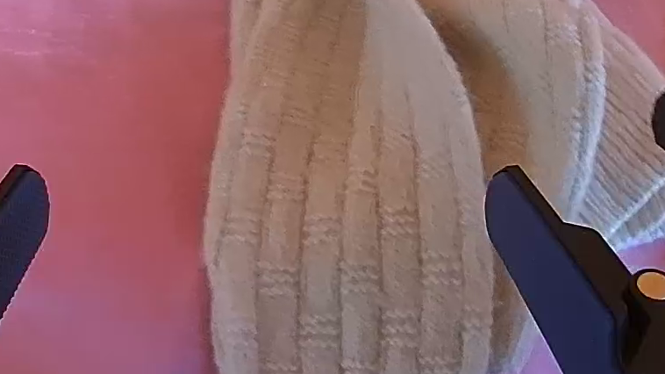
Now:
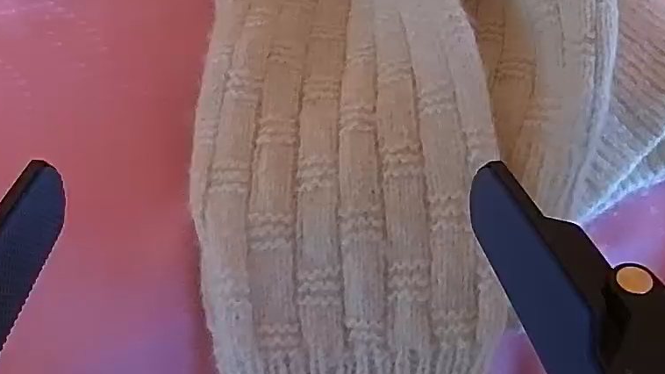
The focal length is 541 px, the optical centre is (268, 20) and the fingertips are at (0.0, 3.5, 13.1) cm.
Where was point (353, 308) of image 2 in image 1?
[349, 350]
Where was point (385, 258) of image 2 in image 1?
[380, 307]
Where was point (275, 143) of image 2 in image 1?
[285, 199]
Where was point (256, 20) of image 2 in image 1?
[271, 81]
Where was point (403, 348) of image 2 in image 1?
out of view
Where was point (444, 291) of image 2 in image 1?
[431, 339]
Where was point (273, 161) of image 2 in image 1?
[282, 216]
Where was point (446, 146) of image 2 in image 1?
[441, 209]
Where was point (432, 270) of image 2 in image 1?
[422, 320]
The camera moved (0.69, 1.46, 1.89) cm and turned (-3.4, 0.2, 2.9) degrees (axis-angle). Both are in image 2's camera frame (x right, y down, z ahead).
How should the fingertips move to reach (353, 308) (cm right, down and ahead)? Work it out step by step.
Same point in image 1: (349, 350)
Lens distortion: too large to triangulate
Estimated depth ~ 15.7 cm
Right of the camera ~ 2.8 cm
Down from the camera ~ 9.4 cm
Offset = (right, down, depth) - fingertips = (2.8, 9.4, 15.7) - (0.0, 3.5, 13.1) = (2.8, 5.9, 2.6) cm
Is that point where the fingertips would close? no
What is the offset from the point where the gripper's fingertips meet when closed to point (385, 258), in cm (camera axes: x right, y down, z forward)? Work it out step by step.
Same point in image 1: (380, 307)
Lens distortion: too large to triangulate
Estimated depth ~ 16.9 cm
Right of the camera ~ 4.0 cm
Down from the camera ~ 8.1 cm
Offset = (right, down, depth) - fingertips = (4.0, 8.1, 16.9) - (0.0, 3.5, 13.1) = (4.0, 4.6, 3.8) cm
Is that point where the fingertips would close? no
